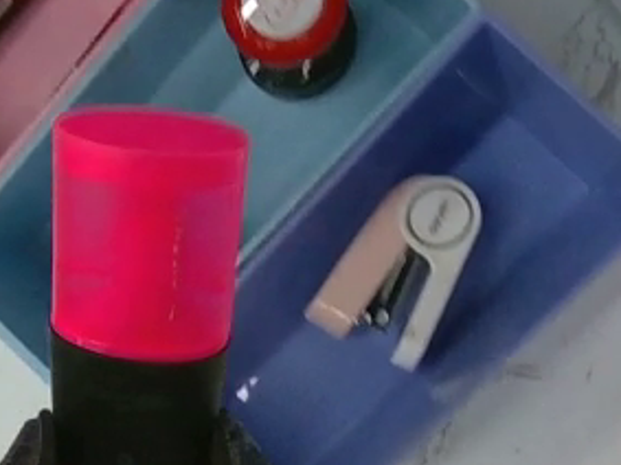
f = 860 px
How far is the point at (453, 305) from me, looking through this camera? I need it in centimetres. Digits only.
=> 32.3
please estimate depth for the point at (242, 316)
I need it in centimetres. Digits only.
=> 32.4
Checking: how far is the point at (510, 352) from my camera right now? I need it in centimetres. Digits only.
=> 28.8
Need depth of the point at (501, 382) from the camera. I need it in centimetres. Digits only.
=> 32.7
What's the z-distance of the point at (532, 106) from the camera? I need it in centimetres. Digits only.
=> 29.3
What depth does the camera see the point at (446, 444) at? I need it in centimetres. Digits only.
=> 32.8
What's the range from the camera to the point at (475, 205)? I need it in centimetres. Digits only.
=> 29.6
